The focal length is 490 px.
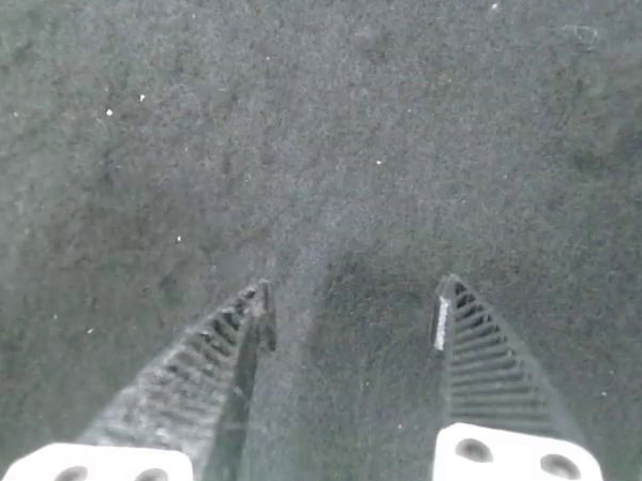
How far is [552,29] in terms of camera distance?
144mm

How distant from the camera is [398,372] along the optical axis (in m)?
0.145

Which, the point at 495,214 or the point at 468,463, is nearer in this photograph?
the point at 468,463

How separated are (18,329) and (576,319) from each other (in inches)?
6.61

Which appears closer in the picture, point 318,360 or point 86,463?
point 86,463

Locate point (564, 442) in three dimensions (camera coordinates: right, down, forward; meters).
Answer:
(0.041, 0.034, 0.083)

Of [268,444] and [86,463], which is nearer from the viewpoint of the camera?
[86,463]

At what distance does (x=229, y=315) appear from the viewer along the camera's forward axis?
11.1cm

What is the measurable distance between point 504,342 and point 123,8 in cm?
14.5

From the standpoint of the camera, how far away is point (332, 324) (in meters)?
0.146

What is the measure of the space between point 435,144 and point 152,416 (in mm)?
106

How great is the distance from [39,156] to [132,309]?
0.056 metres

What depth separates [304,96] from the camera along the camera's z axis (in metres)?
0.147

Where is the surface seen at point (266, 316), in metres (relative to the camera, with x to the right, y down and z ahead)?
(-0.013, 0.018, 0.116)

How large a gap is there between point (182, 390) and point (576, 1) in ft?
0.494

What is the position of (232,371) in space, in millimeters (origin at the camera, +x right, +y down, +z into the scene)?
(-17, 25, 94)

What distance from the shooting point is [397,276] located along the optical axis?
0.476 feet

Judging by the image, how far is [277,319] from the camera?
0.478 feet

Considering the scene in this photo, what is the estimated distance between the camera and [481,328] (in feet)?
0.378

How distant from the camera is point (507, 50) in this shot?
14.4cm

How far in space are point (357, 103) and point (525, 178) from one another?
5.4cm
